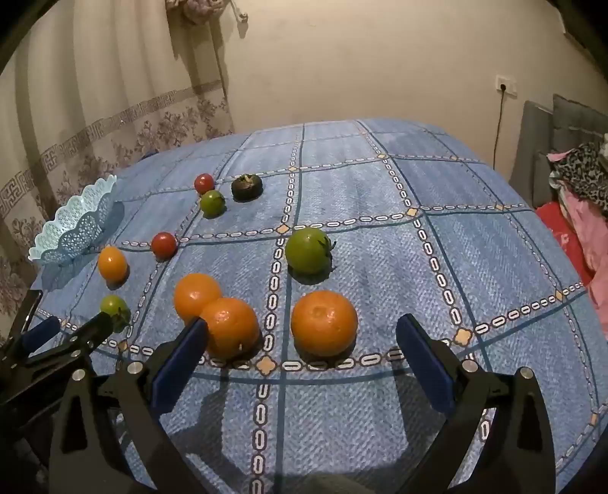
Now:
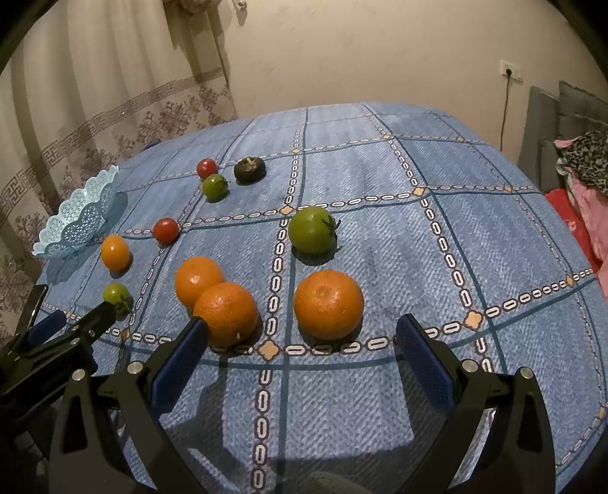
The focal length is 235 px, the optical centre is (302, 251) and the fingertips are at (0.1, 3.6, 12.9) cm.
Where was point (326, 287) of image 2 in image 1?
[322, 307]
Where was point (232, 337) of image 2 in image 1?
[233, 348]
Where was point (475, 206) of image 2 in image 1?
[467, 225]
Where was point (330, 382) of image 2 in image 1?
[325, 396]
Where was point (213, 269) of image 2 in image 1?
[212, 286]
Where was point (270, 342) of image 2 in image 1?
[267, 358]
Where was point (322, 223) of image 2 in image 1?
[318, 244]
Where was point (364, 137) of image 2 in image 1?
[360, 156]
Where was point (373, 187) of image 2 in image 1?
[368, 207]
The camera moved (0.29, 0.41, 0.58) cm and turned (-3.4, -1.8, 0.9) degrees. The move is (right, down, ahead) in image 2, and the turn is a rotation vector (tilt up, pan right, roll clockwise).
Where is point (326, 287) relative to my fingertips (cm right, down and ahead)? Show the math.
Match in image 1: (322, 307)
Lens distortion: small
Corrected for the turn = (322, 307) rotated by (3.4, 1.8, -0.9) degrees = (330, 292)
Shift in y = 292 − 287 = 5 px, too small to triangulate
Depth ≈ 11.7 cm
Right of the camera = (x − centre x) × depth ÷ focal length = (326 − 302) × 11.7 ÷ 235 = 1.2 cm
Down from the camera = (y − centre y) × depth ÷ focal length = (287 − 251) × 11.7 ÷ 235 = 1.8 cm
From the fingertips = (right, down, depth) − fingertips = (1.2, 1.8, 11.7) − (0.1, 3.6, 12.9) = (1.1, -1.8, -1.2) cm
Would closing now pinch that exact spot? no
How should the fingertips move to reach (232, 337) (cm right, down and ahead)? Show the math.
Match in image 1: (233, 348)
Lens distortion: too large to triangulate
Depth ≈ 11.7 cm
Right of the camera ≈ -3.8 cm
Down from the camera ≈ 4.7 cm
From the fingertips = (right, down, depth) − fingertips = (-3.8, 4.7, 11.7) − (0.1, 3.6, 12.9) = (-3.9, 1.1, -1.2) cm
Would closing now pinch that exact spot? maybe
